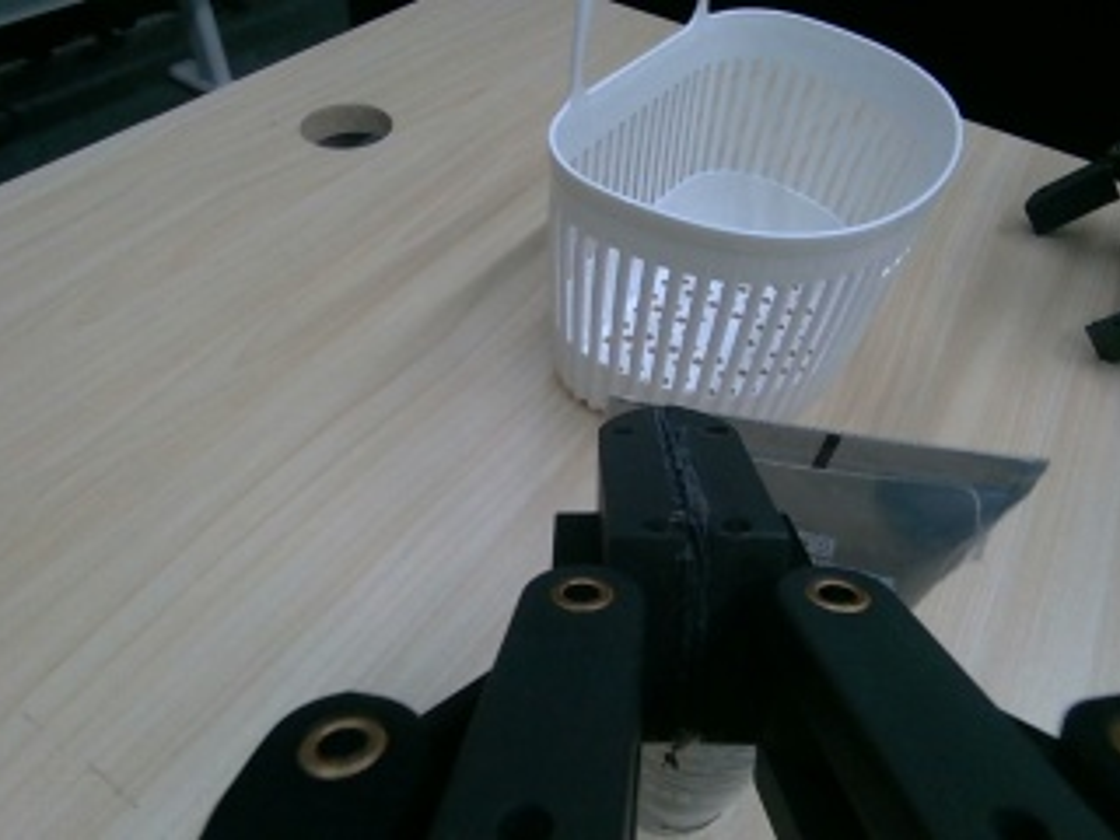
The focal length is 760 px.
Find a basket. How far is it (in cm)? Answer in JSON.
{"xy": [757, 152], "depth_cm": 34.7}
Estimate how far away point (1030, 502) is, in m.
0.285
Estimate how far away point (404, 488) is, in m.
0.266
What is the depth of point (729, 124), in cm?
33.9
